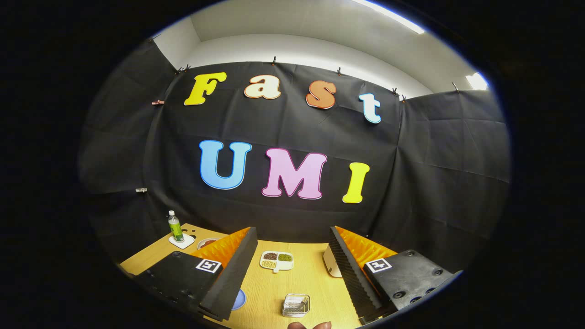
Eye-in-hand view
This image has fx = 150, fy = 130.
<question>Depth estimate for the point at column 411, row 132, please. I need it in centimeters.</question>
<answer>Approx. 86.3 centimeters</answer>
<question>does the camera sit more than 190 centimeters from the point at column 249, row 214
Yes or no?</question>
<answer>No</answer>
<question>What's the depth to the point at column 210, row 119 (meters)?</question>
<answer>Approx. 0.765 meters</answer>
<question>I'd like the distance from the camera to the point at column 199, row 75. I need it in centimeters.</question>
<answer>Approx. 71.0 centimeters</answer>
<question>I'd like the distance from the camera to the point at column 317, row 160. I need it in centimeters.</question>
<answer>Approx. 86.1 centimeters</answer>
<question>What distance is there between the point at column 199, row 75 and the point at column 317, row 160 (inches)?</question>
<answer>Approx. 45.2 inches</answer>
